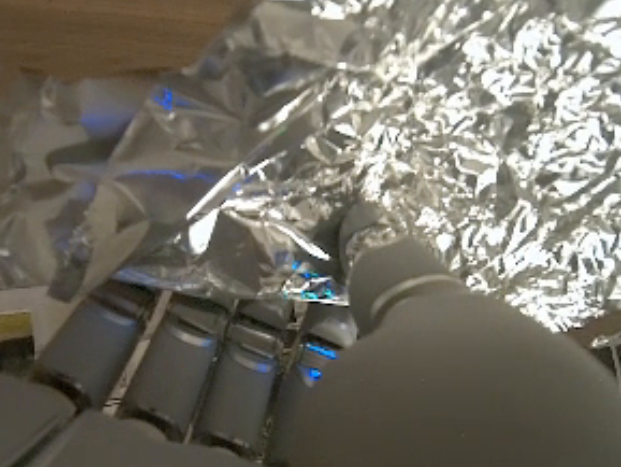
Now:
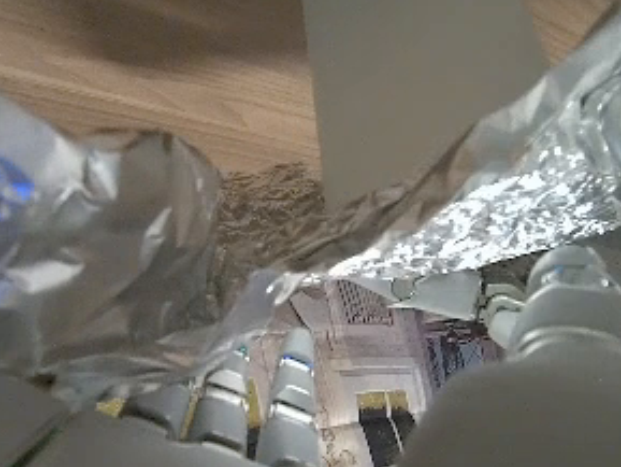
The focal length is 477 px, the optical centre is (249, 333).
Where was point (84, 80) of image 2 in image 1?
out of view
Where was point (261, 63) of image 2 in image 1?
out of view
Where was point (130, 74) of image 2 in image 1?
out of view
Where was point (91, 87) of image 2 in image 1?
out of view
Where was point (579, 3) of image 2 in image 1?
out of view
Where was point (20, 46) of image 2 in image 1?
out of view
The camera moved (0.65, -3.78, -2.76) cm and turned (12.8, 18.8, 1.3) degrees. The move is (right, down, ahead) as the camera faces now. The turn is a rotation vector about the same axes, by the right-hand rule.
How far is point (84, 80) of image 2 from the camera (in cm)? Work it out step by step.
Same point in image 1: out of view, so can't triangulate
Depth by eye: about 33.8 cm
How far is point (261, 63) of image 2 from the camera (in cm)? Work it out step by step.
Same point in image 1: out of view, so can't triangulate
Depth by eye: about 33.9 cm
